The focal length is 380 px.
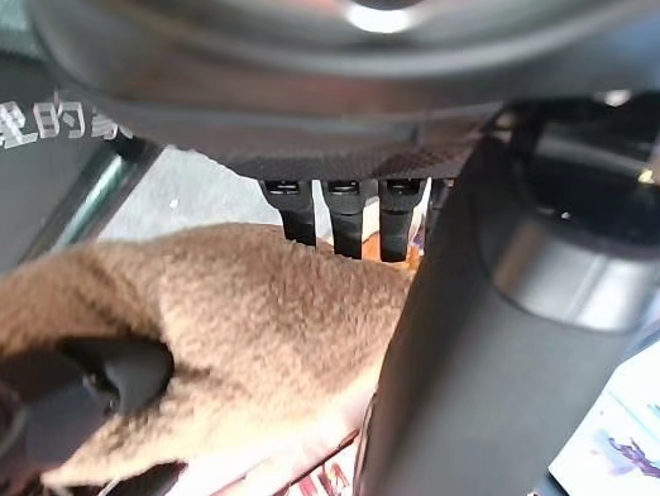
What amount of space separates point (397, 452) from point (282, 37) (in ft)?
0.239

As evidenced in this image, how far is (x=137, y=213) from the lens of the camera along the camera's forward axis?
1.283ft

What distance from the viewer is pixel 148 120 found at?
2.56 inches

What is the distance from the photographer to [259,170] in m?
0.090

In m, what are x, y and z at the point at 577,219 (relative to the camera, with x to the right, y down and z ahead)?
(0.031, -0.004, 0.047)

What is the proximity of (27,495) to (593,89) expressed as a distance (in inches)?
6.15

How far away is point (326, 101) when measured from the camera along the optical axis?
54 mm

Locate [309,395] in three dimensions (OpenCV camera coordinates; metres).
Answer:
(-0.006, 0.046, 0.118)

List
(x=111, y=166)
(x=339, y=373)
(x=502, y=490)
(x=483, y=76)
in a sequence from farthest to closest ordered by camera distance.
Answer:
1. (x=111, y=166)
2. (x=339, y=373)
3. (x=502, y=490)
4. (x=483, y=76)

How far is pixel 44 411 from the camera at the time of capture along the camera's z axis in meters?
0.102

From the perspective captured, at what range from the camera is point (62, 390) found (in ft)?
0.347

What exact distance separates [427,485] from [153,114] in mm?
82

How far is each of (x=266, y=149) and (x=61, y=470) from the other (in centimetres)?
12.0

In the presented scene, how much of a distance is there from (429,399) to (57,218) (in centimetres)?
36.1

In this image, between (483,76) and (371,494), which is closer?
(483,76)

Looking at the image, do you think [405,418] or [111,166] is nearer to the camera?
[405,418]

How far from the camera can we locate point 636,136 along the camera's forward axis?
49mm

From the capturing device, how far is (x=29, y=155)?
0.924 ft

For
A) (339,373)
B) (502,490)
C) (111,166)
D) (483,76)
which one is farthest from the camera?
(111,166)

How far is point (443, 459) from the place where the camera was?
67mm

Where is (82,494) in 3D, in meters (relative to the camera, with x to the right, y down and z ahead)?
(-0.099, 0.099, 0.155)

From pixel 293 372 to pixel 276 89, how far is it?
0.280 feet

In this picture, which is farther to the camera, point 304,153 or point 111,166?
point 111,166
